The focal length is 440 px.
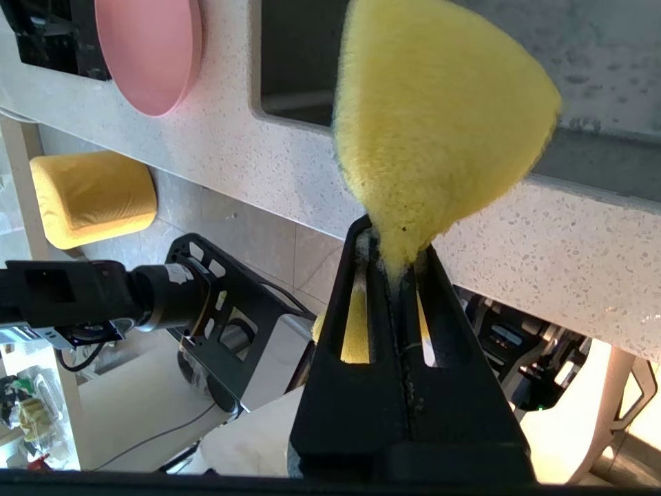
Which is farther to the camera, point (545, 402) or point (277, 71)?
point (545, 402)

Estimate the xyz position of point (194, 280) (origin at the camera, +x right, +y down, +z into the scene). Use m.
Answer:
(-0.183, 0.044, 0.604)

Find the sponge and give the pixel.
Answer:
(438, 117)

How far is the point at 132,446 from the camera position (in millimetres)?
1566

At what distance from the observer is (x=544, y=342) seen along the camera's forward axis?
39.99 inches

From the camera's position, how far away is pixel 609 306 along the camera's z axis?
29.9 cm

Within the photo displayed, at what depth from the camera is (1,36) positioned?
84.0 centimetres

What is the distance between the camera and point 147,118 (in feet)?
1.99

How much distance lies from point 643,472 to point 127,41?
1.48 meters

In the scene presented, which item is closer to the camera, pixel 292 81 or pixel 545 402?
pixel 292 81

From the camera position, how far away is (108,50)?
1.890ft

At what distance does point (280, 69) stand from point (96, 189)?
1.92 metres

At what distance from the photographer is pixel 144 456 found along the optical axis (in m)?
1.58

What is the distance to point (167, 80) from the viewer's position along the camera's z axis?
1.776 feet

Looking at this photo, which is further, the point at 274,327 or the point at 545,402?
the point at 545,402

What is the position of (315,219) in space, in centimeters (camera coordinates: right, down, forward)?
(-1.6, -2.9, 45.5)

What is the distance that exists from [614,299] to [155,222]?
2408 millimetres

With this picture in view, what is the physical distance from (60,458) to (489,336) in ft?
4.75
